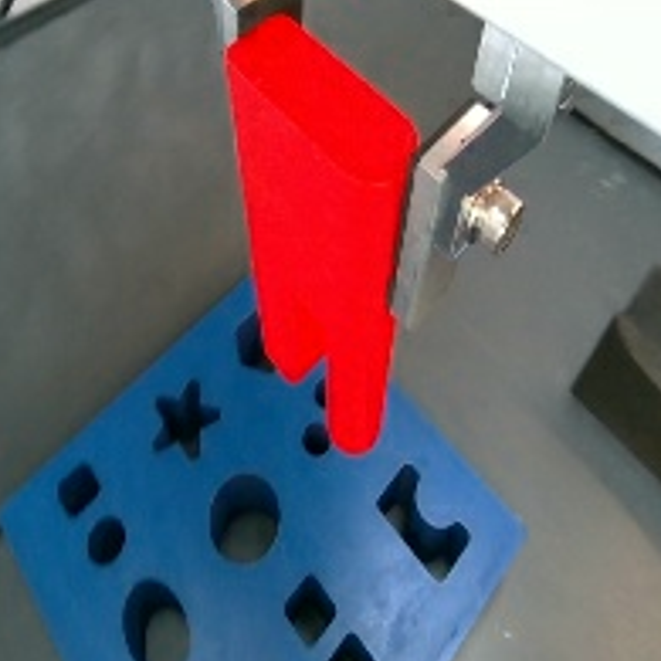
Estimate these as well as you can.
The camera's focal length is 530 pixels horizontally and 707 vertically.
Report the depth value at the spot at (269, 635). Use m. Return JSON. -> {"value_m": 0.290}
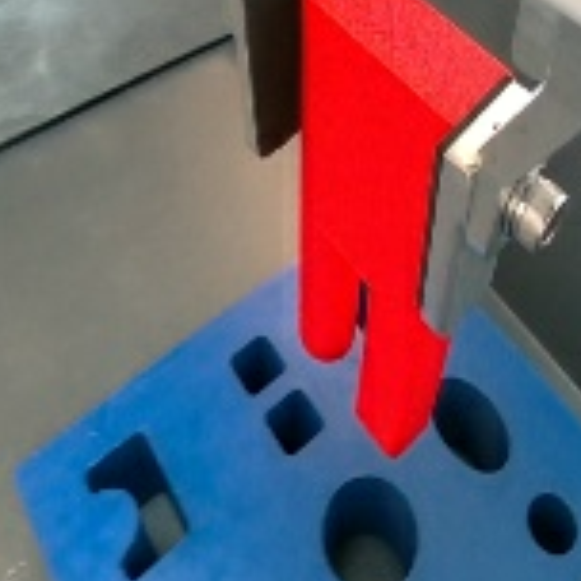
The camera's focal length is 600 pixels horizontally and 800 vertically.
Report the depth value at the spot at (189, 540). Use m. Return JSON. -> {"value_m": 0.265}
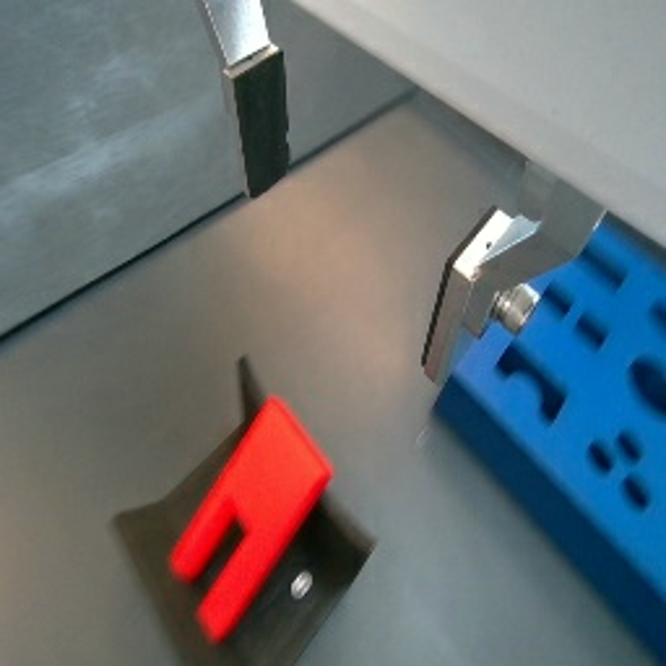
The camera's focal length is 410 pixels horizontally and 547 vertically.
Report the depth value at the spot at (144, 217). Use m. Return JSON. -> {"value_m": 0.378}
